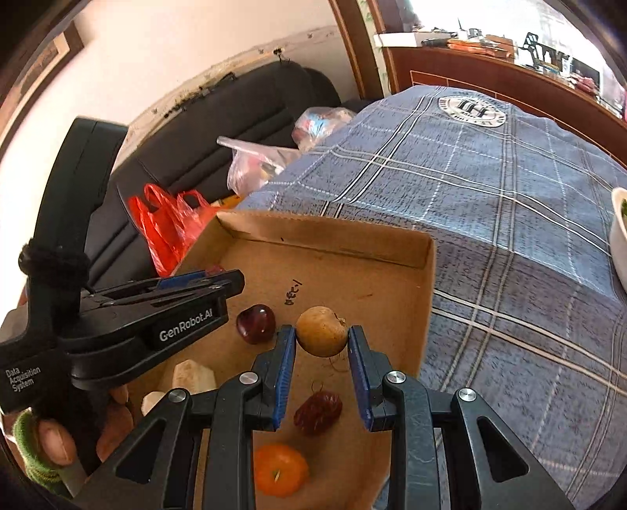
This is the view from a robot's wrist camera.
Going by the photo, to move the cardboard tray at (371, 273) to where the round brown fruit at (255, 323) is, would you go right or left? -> left
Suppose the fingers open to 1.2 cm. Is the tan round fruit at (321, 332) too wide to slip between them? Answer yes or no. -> Yes.
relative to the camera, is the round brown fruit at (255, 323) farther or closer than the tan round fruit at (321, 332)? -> farther
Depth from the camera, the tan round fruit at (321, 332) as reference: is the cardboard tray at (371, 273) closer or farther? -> farther
